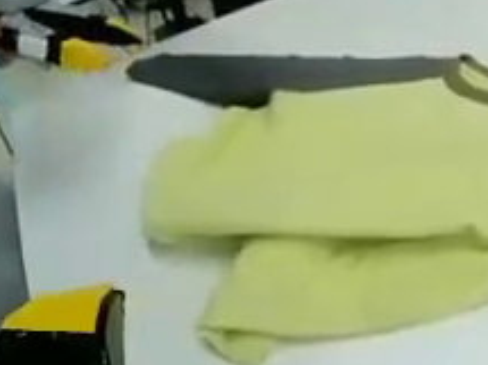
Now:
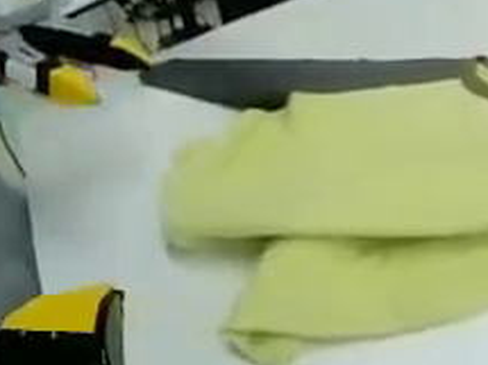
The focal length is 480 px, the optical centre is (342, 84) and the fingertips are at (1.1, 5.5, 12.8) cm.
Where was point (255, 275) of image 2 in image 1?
[231, 272]
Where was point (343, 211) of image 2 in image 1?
[325, 211]
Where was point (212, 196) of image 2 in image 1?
[194, 193]
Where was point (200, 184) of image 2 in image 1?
[183, 181]
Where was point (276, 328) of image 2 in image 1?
[251, 326]
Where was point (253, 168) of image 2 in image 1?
[235, 166]
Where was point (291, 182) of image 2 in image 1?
[273, 181]
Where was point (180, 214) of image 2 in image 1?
[162, 210]
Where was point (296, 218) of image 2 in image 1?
[280, 217]
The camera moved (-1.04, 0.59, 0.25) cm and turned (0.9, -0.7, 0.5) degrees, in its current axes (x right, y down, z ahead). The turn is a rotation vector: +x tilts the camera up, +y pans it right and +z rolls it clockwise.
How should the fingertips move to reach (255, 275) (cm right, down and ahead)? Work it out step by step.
Same point in image 1: (231, 272)
Lens distortion: too large to triangulate
Depth ~ 27.0 cm
Right of the camera ~ -5.3 cm
Down from the camera ~ 11.5 cm
Offset = (right, down, depth) - fingertips = (-5.3, 11.5, 27.0) - (1.1, 5.5, 12.8) = (-6.4, 6.0, 14.2) cm
Between the fingers? no
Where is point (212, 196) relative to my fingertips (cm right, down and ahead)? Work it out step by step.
Same point in image 1: (194, 193)
Lens distortion: too large to triangulate
Depth ~ 32.2 cm
Right of the camera ~ -9.2 cm
Down from the camera ~ 7.8 cm
Offset = (right, down, depth) - fingertips = (-9.2, 7.8, 32.2) - (1.1, 5.5, 12.8) = (-10.3, 2.3, 19.4) cm
Between the fingers? no
